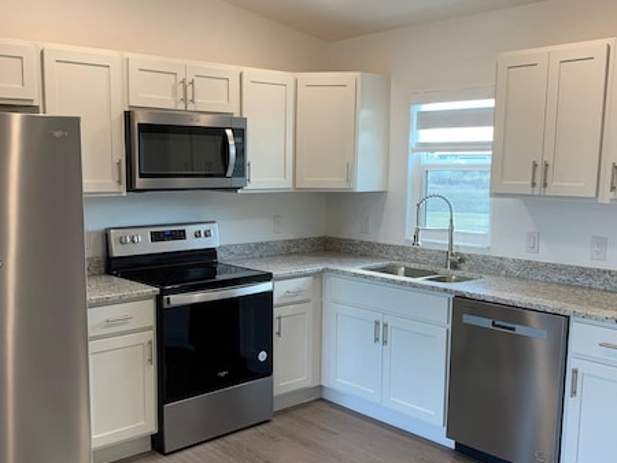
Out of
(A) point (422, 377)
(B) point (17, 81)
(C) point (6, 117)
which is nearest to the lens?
(C) point (6, 117)

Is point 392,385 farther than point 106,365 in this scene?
Yes

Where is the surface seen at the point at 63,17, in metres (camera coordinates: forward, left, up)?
(3.37, 1.29, 1.13)

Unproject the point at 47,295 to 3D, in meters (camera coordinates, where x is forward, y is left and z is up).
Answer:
(2.60, 1.09, -0.27)

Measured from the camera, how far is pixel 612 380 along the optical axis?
280 centimetres

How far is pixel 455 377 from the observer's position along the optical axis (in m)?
3.36

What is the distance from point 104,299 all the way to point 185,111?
117cm

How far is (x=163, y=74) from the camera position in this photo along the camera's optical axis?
11.3 feet

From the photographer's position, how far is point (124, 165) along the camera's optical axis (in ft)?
10.9

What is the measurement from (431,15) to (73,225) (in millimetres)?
2506

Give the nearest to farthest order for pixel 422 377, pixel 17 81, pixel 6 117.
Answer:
pixel 6 117 → pixel 17 81 → pixel 422 377

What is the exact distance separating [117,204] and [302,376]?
154cm

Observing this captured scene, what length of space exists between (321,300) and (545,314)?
1459 mm

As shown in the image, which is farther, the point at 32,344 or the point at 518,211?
the point at 518,211

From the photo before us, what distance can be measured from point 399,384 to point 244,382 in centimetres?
88

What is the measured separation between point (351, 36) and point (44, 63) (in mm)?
2245

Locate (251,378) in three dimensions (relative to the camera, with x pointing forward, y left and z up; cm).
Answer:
(365, 33, -85)

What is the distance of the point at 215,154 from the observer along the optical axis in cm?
362

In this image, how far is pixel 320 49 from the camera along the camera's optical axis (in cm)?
470

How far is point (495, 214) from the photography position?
383cm

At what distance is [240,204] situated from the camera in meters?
4.27

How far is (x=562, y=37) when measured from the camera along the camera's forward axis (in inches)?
138

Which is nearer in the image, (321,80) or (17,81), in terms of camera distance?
(17,81)
